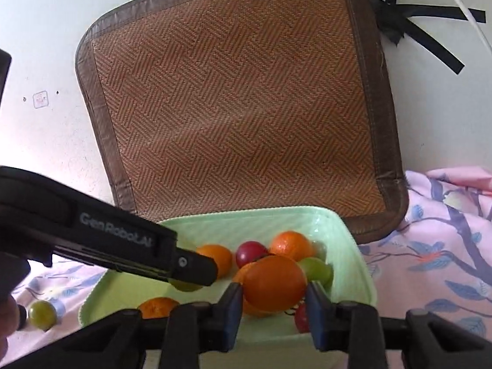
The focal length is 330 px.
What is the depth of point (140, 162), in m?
0.405
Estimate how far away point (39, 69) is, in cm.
36.6
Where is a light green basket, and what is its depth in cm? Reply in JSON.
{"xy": [269, 350], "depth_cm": 14.5}
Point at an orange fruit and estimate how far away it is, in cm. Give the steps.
Pixel: (290, 243)
Opposite edges: (273, 239), (314, 252)
Size in pixels = sqrt((314 - 273)**2 + (252 - 239)**2) = 43 px
True size ~ 3.7 cm
Depth = focal length * true size / size in pixels = 330 * 3.7 / 43 = 28.4 cm
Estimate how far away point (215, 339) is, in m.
0.092
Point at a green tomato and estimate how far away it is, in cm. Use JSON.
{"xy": [41, 312], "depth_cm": 21.6}
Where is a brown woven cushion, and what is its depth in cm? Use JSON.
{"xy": [237, 86], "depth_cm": 35.9}
